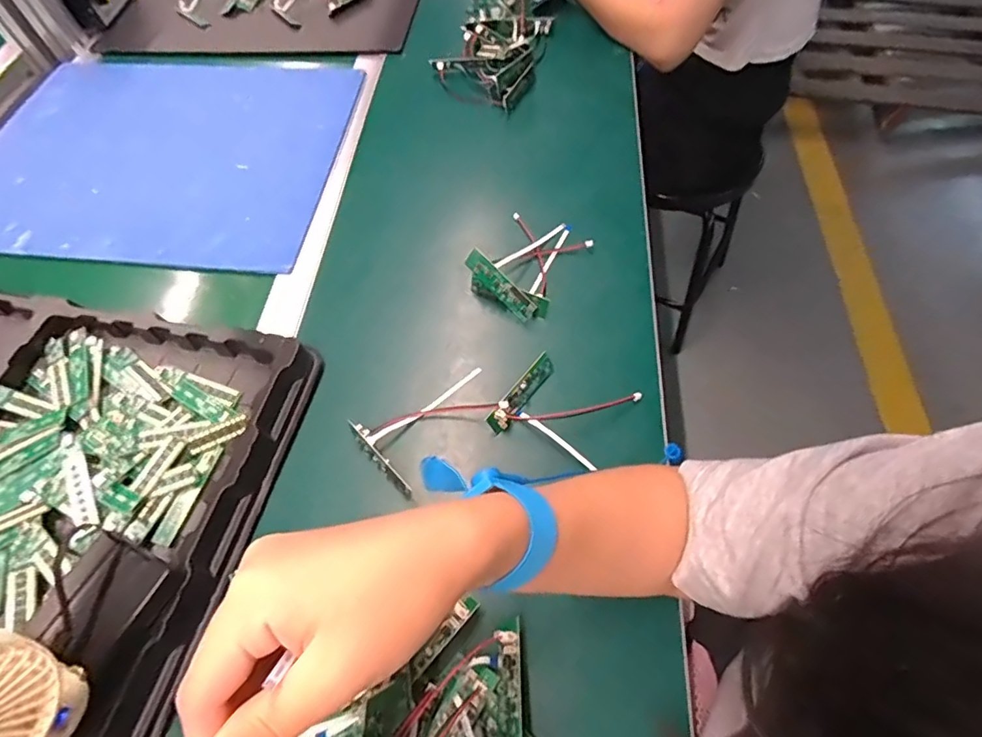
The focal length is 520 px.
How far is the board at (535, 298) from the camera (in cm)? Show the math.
Endpoints: (564, 223), (504, 309)
Actual size ≈ 10.6 cm
Size in pixels = √((564 - 504)² + (309 - 223)²) = 105 px
Distance = focal length · actual size / size in pixels = 520 · 10.6 / 105 = 52.5 cm
